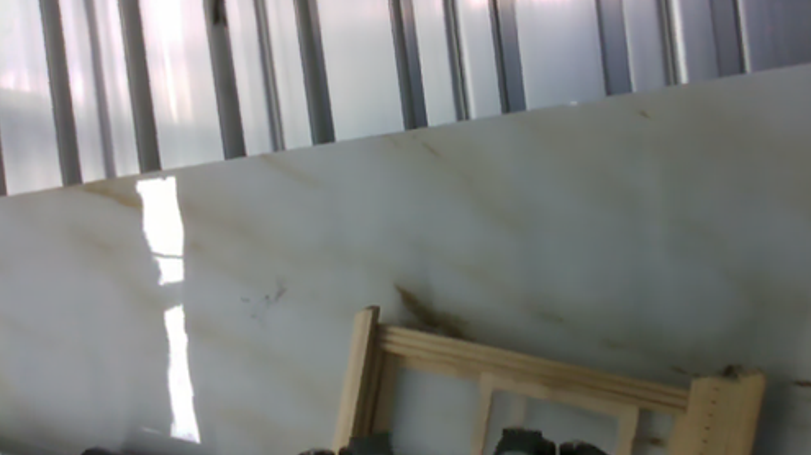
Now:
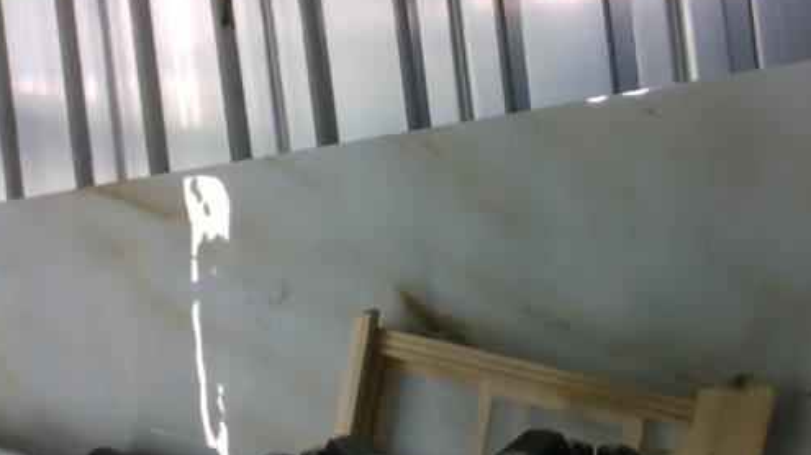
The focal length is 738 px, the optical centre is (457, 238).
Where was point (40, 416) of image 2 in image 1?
[26, 418]
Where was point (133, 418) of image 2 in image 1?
[124, 418]
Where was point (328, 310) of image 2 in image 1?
[325, 307]
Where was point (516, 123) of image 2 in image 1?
[513, 123]
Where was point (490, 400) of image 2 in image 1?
[490, 393]
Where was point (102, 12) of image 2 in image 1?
[88, 8]
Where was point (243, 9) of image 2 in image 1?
[236, 7]
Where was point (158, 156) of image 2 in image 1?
[148, 154]
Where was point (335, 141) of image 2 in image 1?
[330, 140]
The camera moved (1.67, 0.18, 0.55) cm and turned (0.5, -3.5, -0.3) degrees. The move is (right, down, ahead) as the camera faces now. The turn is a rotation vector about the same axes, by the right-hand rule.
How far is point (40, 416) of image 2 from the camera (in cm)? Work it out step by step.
Match in image 1: (26, 418)
Lens distortion: small
With the camera's turn undone = (26, 418) rotated by (-0.5, 3.5, 0.3) degrees = (83, 417)
Parallax in x = 83 - 40 = 43 px
Pixels from centre = 83 - 457 = -374 px
Depth = (focal length * move right - pixels from centre * move ahead) / parallax = (738 * 1.67 - (-374) * 0.55) / 43 = (1232.46 - (-205.7)) / 43 = 1438.16 / 43 = 33.4 cm
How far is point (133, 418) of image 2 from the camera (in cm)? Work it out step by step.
Match in image 1: (124, 418)
Lens distortion: small
With the camera's turn undone = (124, 418) rotated by (-0.5, 3.5, 0.3) degrees = (175, 419)
Parallax in x = 175 - 133 = 42 px
Pixels from centre = 175 - 457 = -282 px
Depth = (focal length * move right - pixels from centre * move ahead) / parallax = (738 * 1.67 - (-282) * 0.55) / 42 = (1232.46 - (-155.1)) / 42 = 1387.56 / 42 = 33.0 cm
